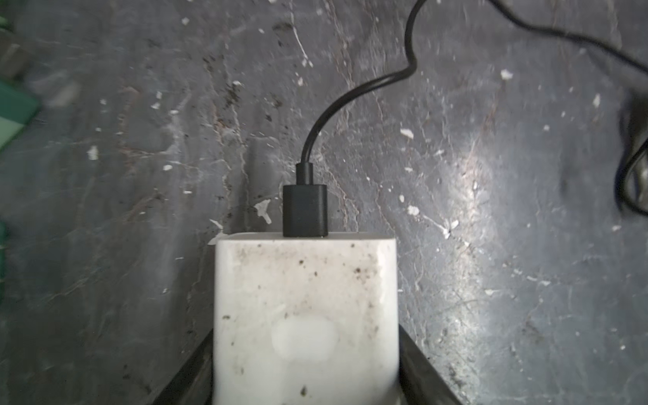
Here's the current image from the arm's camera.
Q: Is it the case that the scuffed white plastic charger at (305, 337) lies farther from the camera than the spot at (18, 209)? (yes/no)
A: no
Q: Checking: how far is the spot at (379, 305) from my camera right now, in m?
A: It's 0.07 meters away.
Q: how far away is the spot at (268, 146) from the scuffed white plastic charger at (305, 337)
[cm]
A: 9 centimeters or so.
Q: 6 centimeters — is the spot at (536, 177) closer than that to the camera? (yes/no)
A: no
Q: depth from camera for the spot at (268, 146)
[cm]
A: The spot at (268, 146) sits about 13 centimeters away.
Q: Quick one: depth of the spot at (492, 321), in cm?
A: It's 13 centimeters away.
